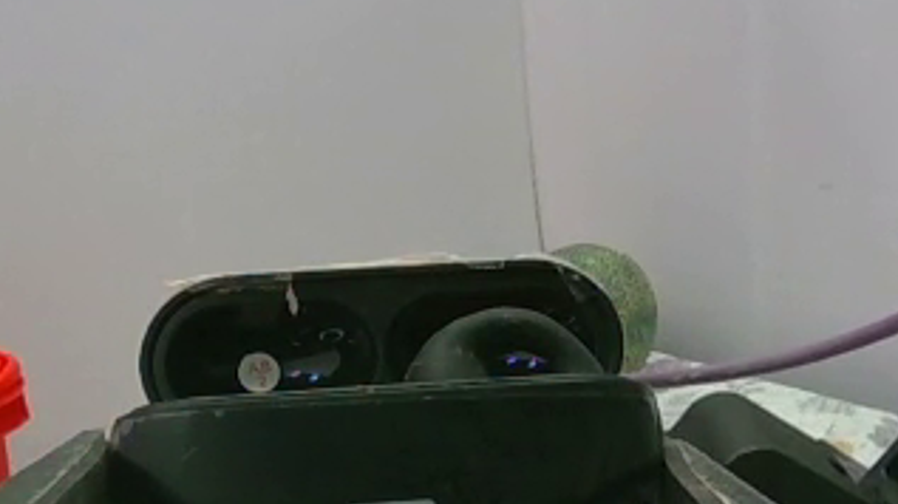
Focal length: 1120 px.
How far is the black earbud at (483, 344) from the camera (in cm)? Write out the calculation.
Actual size ≈ 2.1 cm
Opposite edges: (421, 349), (576, 338)
Size in pixels = √((576 − 421)² + (349 − 338)²) = 155 px
Depth = focal length × actual size ÷ size in pixels = 1120 × 2.1 ÷ 155 = 15.2 cm
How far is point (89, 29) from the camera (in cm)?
76.5
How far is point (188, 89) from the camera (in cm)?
82.1
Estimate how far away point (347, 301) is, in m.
0.156
